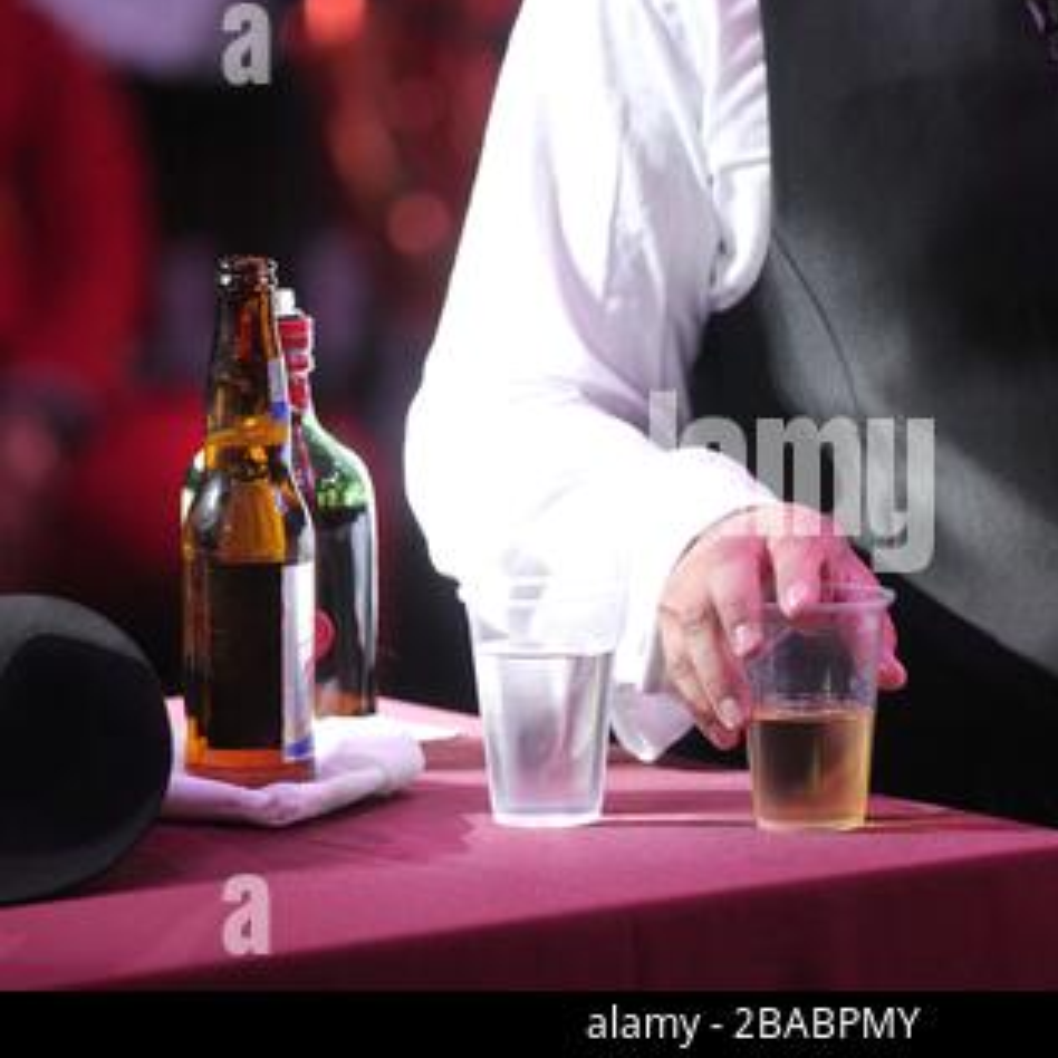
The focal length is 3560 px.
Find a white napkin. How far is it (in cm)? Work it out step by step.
Position in the image: (329, 791)
Edge pixels: (162, 811), (420, 751)
Span in the image = √((420 - 162)² + (811 - 751)²) = 265 px
True span ≈ 11.6 cm
Distance from the camera = focal length × true span / span in the image = 3560 × 11.6 / 265 = 155.8 cm
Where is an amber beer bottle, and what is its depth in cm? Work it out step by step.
Position in the image: (249, 554)
Edge pixels: (249, 259), (249, 781)
Span in the image = 781 - 259 = 522 px
True span ≈ 22.8 cm
Distance from the camera = focal length × true span / span in the image = 3560 × 22.8 / 522 = 155.5 cm
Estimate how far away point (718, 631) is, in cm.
150.5
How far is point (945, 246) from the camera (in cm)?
179.0
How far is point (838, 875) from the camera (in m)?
1.41
